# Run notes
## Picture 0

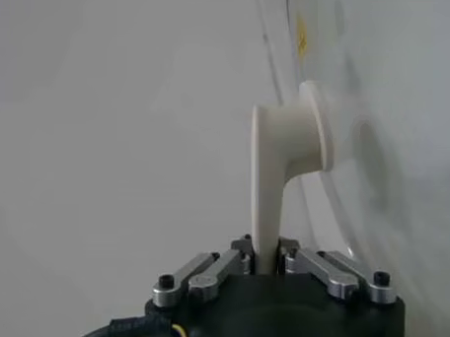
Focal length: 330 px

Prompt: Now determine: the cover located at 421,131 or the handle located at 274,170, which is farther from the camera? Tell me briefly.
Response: The handle is the more distant one.

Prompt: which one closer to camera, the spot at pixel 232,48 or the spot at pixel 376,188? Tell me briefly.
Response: The spot at pixel 376,188 is closer to the camera.

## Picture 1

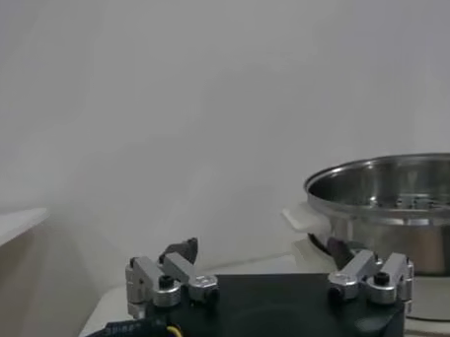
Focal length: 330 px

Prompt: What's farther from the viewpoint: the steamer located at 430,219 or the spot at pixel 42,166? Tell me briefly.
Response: The spot at pixel 42,166 is further away.

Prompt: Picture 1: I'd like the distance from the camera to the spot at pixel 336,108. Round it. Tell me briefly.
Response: The camera is 0.70 m from the spot at pixel 336,108.

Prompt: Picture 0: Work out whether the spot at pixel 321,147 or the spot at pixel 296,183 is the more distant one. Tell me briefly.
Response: It would be the spot at pixel 296,183.

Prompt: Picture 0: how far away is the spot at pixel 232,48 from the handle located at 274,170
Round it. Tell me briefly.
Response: Close to 0.37 m.

